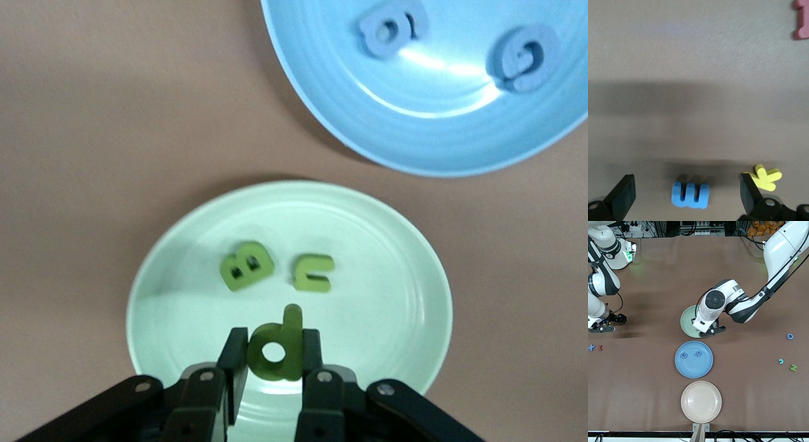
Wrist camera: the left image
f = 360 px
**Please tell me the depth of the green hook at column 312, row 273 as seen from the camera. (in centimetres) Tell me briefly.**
The green hook at column 312, row 273 is at a depth of 22.6 cm.

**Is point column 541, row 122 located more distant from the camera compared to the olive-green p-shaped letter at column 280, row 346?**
yes

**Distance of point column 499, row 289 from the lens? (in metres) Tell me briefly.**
Point column 499, row 289 is at a depth of 0.245 m.

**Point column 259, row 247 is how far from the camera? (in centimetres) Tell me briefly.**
Relative to the camera, point column 259, row 247 sits at a depth of 20.9 cm.

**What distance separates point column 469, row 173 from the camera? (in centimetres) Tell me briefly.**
From the lens, point column 469, row 173 is about 19.3 cm away.

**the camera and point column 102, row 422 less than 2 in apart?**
no

